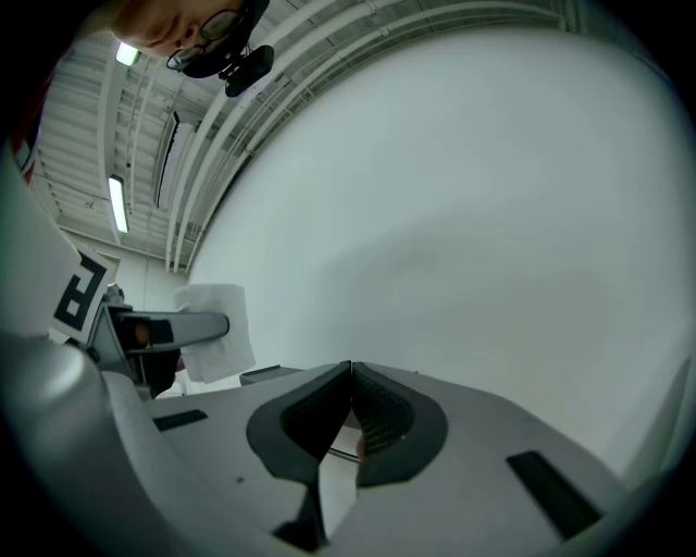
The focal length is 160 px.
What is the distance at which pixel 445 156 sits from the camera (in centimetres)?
22.1

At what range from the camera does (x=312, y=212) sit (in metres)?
0.377

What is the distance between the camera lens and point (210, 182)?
1.253m

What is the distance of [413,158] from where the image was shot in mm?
255

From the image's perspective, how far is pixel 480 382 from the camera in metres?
0.140

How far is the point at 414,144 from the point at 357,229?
21.5cm

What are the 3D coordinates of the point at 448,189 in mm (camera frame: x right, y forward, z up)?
(147, 209, 135)

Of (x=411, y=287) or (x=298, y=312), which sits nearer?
(x=411, y=287)

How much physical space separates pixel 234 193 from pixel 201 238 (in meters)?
1.271

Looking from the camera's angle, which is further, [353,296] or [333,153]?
[333,153]

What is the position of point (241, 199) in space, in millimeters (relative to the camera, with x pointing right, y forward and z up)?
(-702, 885, 513)

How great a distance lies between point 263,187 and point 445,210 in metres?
0.796

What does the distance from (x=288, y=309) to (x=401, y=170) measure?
36.4cm

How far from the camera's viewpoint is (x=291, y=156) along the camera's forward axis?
599 mm

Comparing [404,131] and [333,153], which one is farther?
[333,153]

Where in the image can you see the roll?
(233,357)

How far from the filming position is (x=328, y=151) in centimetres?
42.5

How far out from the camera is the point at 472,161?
193mm
